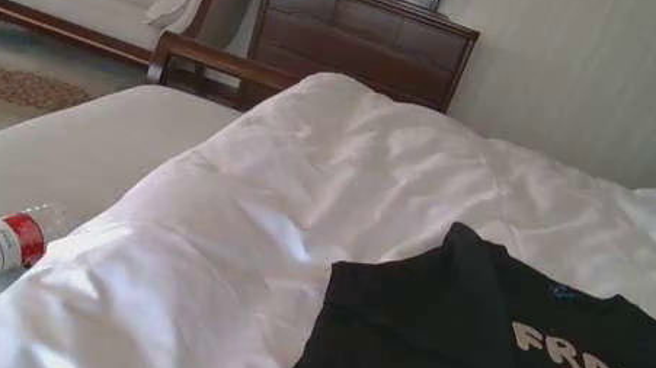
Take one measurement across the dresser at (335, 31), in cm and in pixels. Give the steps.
Physical size: about 114.3 cm
Edges: (260, 12), (465, 66)
Size in pixels = sqrt((465 - 260)^2 + (66 - 12)^2) = 212 px
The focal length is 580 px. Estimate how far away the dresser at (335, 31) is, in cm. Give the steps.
Distance = focal length * physical size / size in pixels = 580 * 114.3 / 212 = 312.7 cm
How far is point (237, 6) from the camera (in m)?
3.205
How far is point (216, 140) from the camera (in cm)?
78.1
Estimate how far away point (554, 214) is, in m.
1.088
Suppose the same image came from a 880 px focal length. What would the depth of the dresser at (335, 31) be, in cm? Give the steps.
Distance = focal length * physical size / size in pixels = 880 * 114.3 / 212 = 474.5 cm
